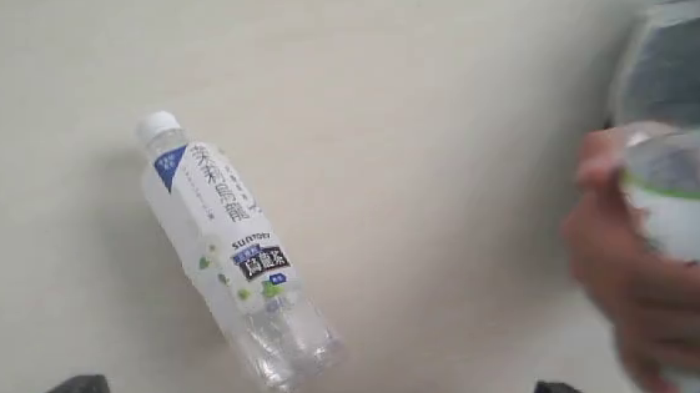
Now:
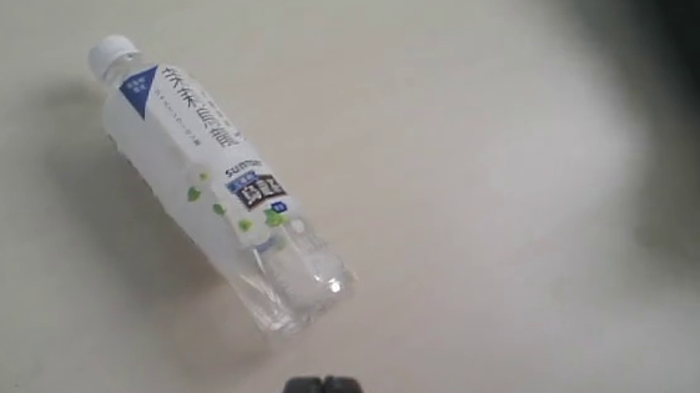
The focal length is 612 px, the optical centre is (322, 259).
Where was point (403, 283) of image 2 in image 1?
[405, 349]
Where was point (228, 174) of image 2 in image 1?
[235, 246]
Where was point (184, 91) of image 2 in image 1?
[207, 168]
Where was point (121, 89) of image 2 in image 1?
[155, 164]
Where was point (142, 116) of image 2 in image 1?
[169, 190]
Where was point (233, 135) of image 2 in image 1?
[247, 208]
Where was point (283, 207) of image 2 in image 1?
[282, 279]
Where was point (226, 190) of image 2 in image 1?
[231, 261]
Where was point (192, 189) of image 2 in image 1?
[203, 258]
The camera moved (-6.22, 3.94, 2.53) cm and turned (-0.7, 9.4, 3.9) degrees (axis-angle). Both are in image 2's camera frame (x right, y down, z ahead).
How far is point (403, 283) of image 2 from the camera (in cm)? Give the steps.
Same point in image 1: (405, 349)
Lens distortion: small
Corrected for the turn = (405, 349) rotated by (0.7, -9.4, -3.9) degrees = (310, 338)
Shift in x = 310 - 403 = -93 px
Pixels from centre = 310 - 322 = -12 px
Depth = (focal length * move right - pixels from centre * move ahead) / shift = (612 * (-6.22) - (-12) * 2.53) / (-93) = (-3806.64 - (-30.36)) / (-93) = -3776.28 / (-93) = 40.6 cm
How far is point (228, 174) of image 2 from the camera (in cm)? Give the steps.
Same point in image 1: (235, 246)
Lens distortion: small
Corrected for the turn = (235, 246) rotated by (0.7, -9.4, -3.9) degrees = (128, 248)
Shift in x = 128 - 228 = -100 px
Pixels from centre = 128 - 322 = -194 px
Depth = (focal length * move right - pixels from centre * move ahead) / shift = (612 * (-6.22) - (-194) * 2.53) / (-100) = (-3806.64 - (-490.82)) / (-100) = -3315.82 / (-100) = 33.2 cm
